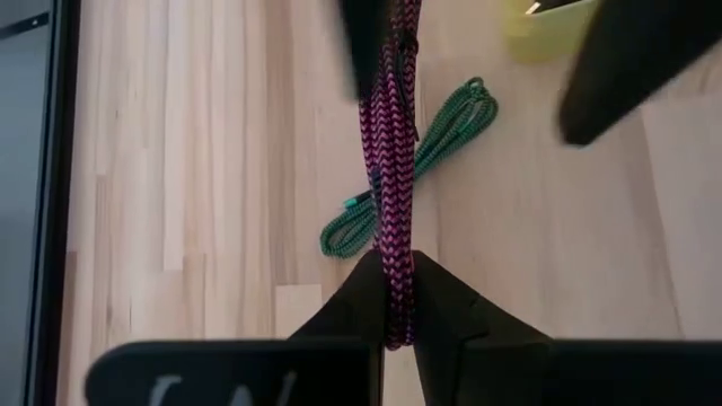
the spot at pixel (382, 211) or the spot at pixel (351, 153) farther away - the spot at pixel (351, 153)
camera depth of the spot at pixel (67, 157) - 0.397 m
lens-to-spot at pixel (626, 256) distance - 0.228 m
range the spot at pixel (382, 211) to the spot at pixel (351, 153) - 0.206 m
